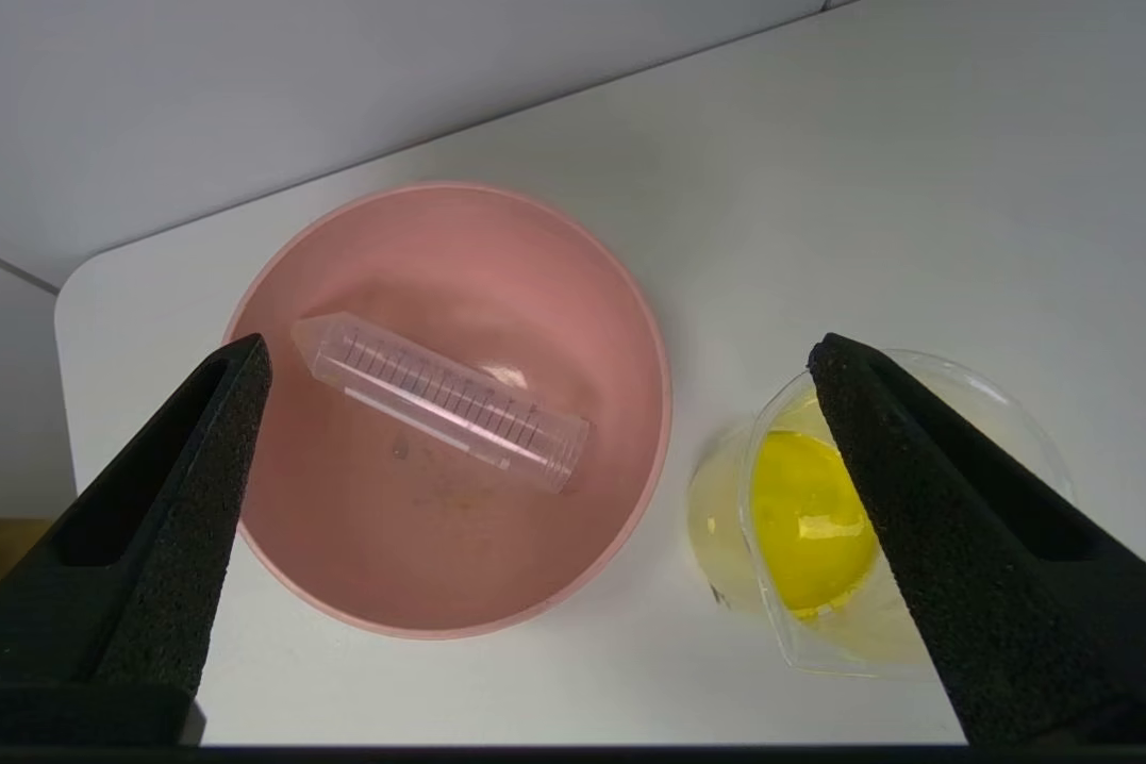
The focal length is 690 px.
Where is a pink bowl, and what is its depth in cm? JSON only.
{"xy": [416, 544], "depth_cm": 26.9}
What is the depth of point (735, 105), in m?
0.322
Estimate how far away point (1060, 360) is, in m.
0.281
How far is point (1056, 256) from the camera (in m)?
0.291
